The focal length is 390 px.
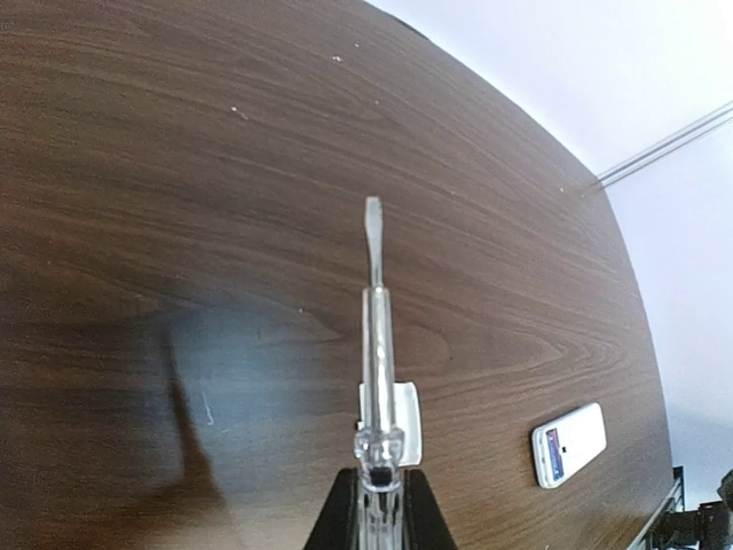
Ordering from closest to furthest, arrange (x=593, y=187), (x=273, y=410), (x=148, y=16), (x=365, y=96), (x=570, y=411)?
(x=273, y=410)
(x=148, y=16)
(x=365, y=96)
(x=570, y=411)
(x=593, y=187)

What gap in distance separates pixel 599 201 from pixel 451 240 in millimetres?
592

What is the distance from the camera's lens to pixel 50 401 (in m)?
0.11

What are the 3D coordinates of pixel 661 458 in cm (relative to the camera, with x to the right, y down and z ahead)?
(51.0, 30.9, 51.2)

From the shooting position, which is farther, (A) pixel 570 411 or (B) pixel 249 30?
(A) pixel 570 411

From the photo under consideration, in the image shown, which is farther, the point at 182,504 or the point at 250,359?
the point at 250,359

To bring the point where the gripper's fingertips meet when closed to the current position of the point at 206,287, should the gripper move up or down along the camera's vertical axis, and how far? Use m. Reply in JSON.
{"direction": "up", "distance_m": 0.053}

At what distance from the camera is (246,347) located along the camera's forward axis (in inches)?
7.02

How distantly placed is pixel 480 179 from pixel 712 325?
2.127 feet

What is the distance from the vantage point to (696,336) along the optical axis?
0.61 m

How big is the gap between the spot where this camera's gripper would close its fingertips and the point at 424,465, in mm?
138

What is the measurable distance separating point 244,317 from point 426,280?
0.450 ft

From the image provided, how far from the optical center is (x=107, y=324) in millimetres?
140

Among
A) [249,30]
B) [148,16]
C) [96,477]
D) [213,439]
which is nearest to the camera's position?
[96,477]

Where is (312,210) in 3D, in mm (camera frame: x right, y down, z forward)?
(-40, -47, 233)

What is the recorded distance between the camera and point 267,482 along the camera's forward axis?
15.9 centimetres

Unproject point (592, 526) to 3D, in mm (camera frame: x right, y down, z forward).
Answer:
(229, 254, 310)

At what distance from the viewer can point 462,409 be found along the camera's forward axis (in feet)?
0.82

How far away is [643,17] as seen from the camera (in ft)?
1.39

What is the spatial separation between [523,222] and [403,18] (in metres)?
0.33

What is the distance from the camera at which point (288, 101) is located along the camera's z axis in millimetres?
253

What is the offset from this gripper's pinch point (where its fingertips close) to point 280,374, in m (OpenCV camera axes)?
(-0.049, -0.009, 0.091)

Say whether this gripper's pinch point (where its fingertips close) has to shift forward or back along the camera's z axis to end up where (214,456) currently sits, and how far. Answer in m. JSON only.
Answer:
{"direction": "forward", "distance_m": 0.057}

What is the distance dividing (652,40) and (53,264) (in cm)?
82.6

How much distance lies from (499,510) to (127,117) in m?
0.35

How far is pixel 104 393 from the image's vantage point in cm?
13.0

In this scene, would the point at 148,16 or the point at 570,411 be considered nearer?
the point at 148,16
